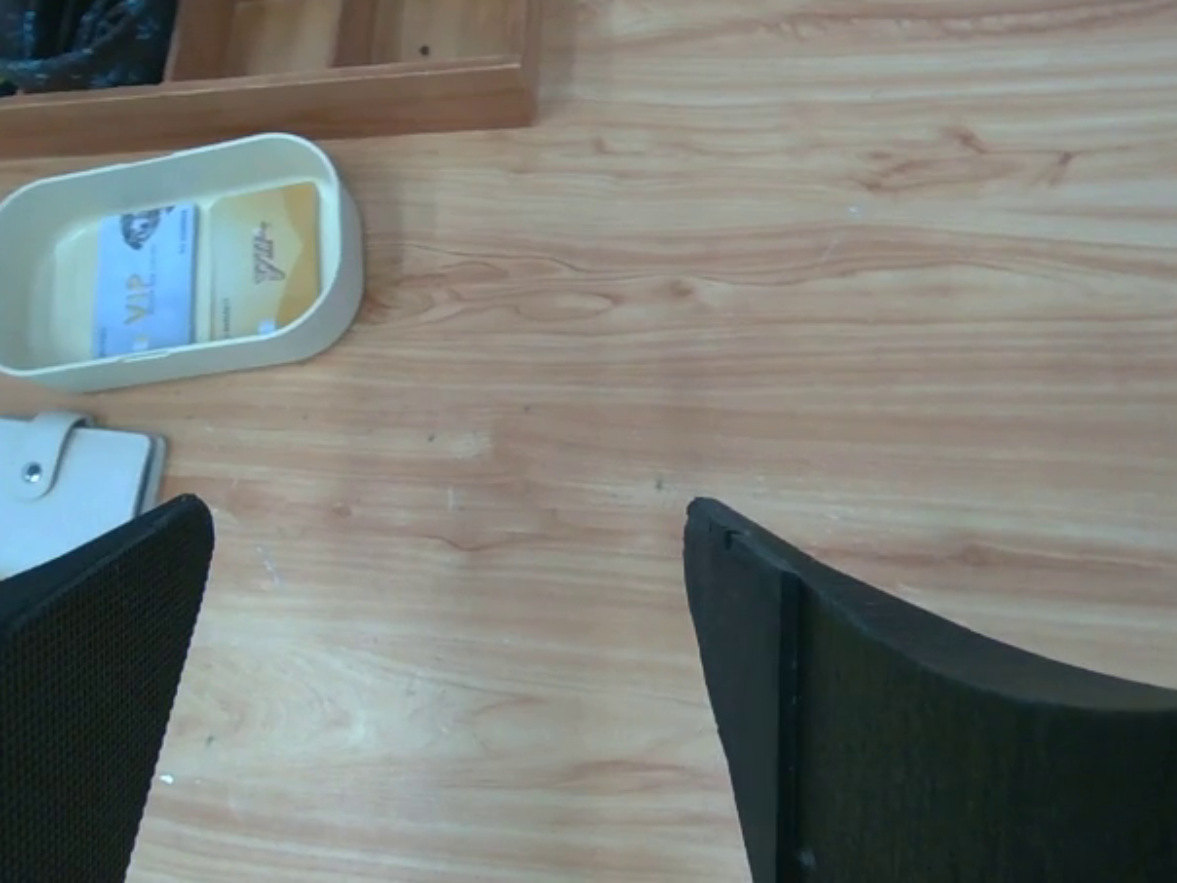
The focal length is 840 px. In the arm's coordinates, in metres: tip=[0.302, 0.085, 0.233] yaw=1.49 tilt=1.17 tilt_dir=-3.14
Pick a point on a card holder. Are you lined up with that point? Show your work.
Card holder: pixel (53, 478)
Going straight down, the gripper lands at: (569, 605)
Gap right in the image ≈ -0.240 m
Gap up in the image ≈ 0.059 m
Image right, in the arm's axes = (cos(yaw), sin(yaw)) = (cos(1.49), sin(1.49)) = (0.081, 0.997)
Image up, in the arm's axes = (-sin(yaw), cos(yaw)) = (-0.997, 0.081)
Move = gap right · image right + gap up · image up = -0.240 · (0.081, 0.997) + 0.059 · (-0.997, 0.081) = (-0.078, -0.235) m
Goal = tip + move = (0.302, 0.085) + (-0.078, -0.235) = (0.224, -0.150) m
Length of the move = √((-0.078)² + (-0.235)²) = 0.248 m
Lined up (within 0.02 m)? 0.248 ≥ 0.02, so no
